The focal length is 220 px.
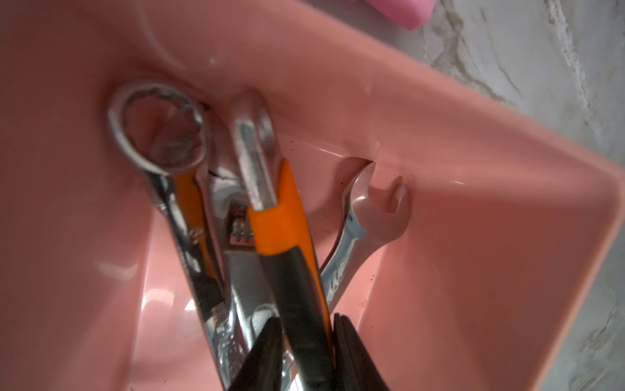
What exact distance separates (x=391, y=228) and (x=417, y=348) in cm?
5.5

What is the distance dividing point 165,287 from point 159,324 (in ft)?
0.066

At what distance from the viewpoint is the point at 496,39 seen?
0.132 m

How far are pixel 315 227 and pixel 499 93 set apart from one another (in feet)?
0.470

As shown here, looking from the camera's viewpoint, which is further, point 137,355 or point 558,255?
point 137,355

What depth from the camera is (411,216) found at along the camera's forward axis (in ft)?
0.397

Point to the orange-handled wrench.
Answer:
(277, 229)

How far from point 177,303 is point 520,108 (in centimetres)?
24.1

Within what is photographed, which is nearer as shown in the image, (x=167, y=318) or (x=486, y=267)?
(x=486, y=267)

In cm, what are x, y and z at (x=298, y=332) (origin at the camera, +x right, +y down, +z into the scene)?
(-0.3, 4.0, 7.2)

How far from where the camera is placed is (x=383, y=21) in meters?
0.114

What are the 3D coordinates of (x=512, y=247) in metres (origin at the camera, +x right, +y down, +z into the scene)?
(0.072, 0.015, 0.078)

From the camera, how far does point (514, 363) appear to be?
0.073 metres

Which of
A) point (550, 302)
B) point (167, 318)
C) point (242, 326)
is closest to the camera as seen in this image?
point (550, 302)

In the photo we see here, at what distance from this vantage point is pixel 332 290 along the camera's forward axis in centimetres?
11.9

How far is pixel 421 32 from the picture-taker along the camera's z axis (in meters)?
0.121

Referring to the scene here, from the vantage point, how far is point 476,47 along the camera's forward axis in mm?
130

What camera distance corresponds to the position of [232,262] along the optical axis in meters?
0.094
